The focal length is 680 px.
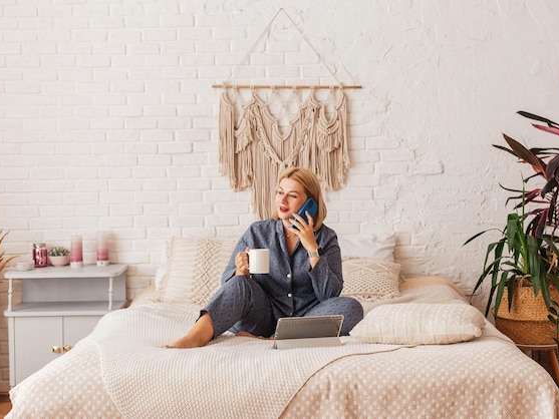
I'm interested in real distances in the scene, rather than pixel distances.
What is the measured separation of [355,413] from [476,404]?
0.37 meters

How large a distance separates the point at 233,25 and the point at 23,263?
1.75 m

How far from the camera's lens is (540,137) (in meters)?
3.83

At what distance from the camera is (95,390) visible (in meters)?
2.06

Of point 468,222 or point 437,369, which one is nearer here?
point 437,369

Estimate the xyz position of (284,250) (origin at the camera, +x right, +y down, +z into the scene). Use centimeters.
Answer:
(2, 18, 294)

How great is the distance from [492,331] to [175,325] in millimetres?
1265

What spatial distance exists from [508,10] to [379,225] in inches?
55.9

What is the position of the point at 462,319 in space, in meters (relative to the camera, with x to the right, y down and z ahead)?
(0.64, 0.38, 2.35)

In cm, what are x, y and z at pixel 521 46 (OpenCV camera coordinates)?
(138, -93, 384)

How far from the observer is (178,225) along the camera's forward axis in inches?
154

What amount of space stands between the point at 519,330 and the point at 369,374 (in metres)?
1.40

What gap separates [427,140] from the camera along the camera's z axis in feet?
12.7

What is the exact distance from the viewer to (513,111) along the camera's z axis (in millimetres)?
3849

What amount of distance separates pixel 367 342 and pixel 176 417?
0.75 m

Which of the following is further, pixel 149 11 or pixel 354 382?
pixel 149 11

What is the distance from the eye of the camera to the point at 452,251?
3902 millimetres

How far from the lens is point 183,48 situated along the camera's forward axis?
12.7ft

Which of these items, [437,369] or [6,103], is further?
[6,103]

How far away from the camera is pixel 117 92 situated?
387cm

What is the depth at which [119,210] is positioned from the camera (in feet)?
12.8
